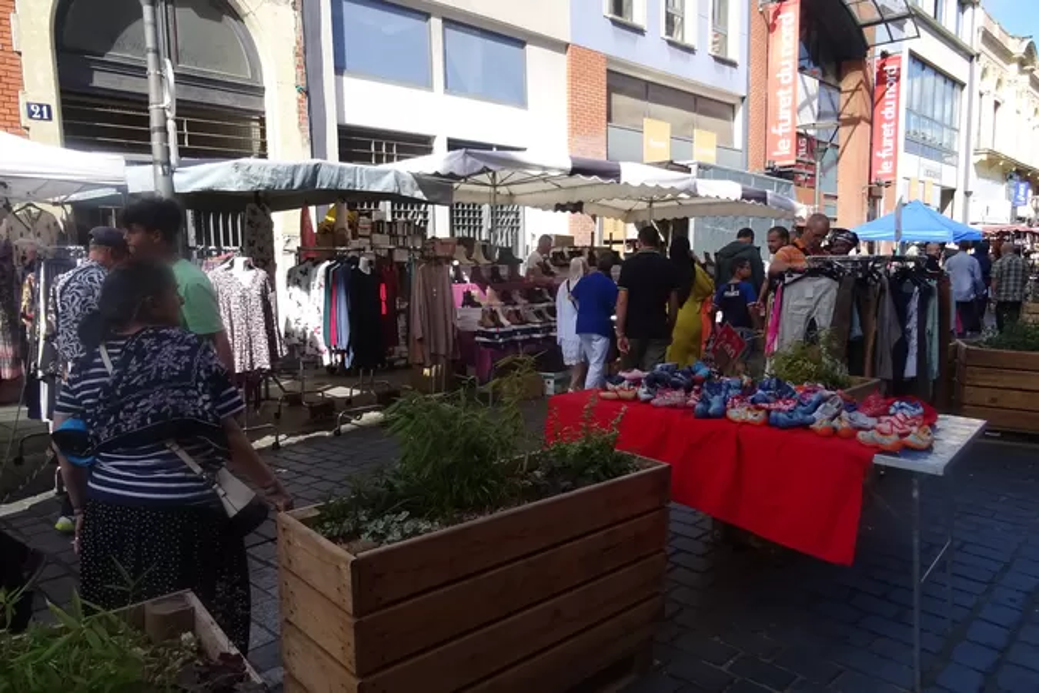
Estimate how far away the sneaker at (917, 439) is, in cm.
307.0
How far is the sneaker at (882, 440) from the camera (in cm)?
304.9
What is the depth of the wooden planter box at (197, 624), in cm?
187.5
